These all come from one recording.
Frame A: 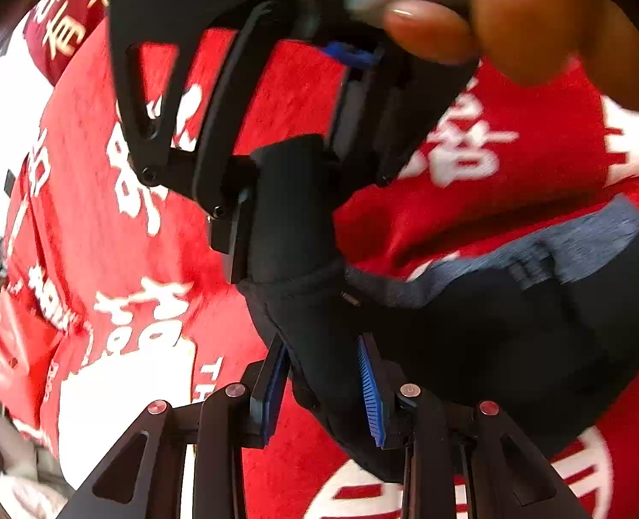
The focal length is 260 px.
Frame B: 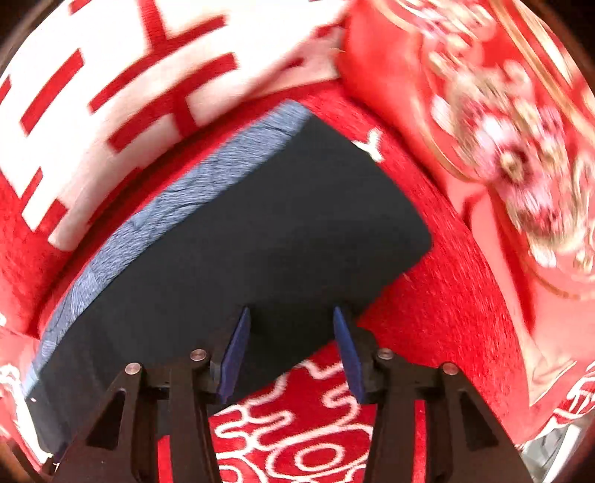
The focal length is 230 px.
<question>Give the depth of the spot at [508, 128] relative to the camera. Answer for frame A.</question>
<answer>191 mm.</answer>
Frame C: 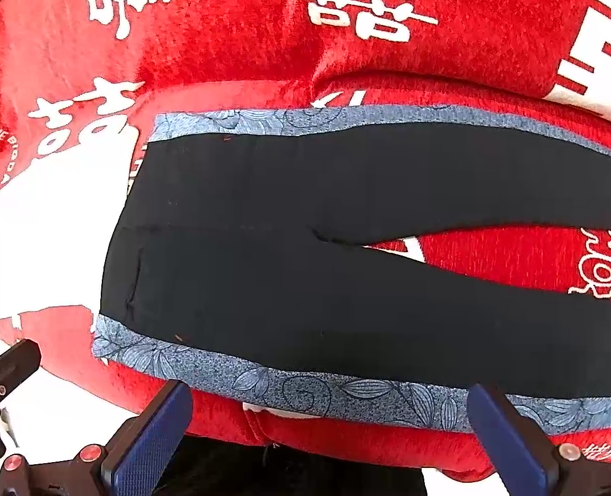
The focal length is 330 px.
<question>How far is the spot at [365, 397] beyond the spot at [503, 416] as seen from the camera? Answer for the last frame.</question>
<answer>179 mm.</answer>
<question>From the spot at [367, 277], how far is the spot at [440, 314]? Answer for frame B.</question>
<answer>54 mm.</answer>
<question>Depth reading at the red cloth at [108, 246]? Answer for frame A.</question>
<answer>328 mm.</answer>
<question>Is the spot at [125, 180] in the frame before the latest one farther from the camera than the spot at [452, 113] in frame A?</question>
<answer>No.</answer>
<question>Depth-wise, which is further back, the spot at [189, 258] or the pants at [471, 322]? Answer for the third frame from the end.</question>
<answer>The spot at [189, 258].</answer>
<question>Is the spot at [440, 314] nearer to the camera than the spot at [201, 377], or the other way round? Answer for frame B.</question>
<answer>The spot at [201, 377].</answer>
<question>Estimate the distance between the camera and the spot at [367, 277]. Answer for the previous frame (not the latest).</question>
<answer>129 mm.</answer>
